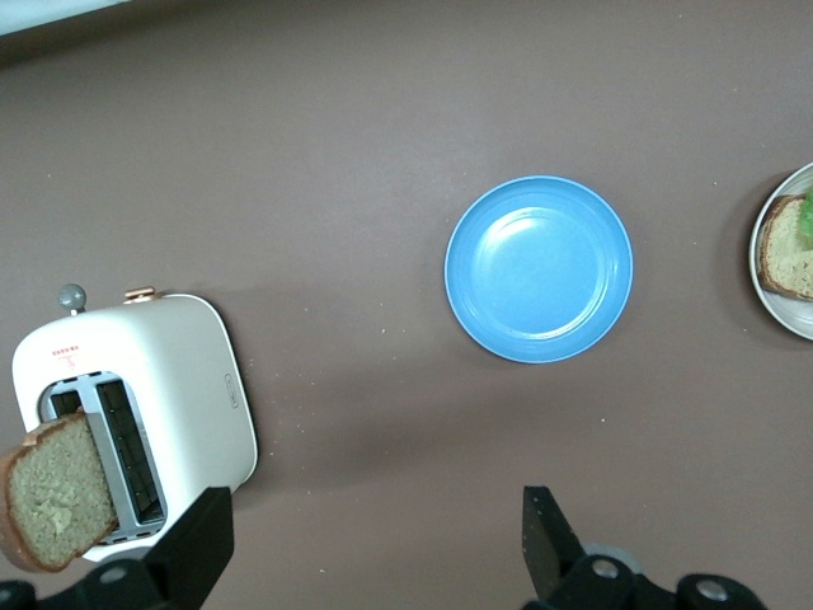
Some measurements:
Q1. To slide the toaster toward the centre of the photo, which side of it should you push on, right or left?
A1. Left

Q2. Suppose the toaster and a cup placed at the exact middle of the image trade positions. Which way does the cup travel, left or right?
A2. Left

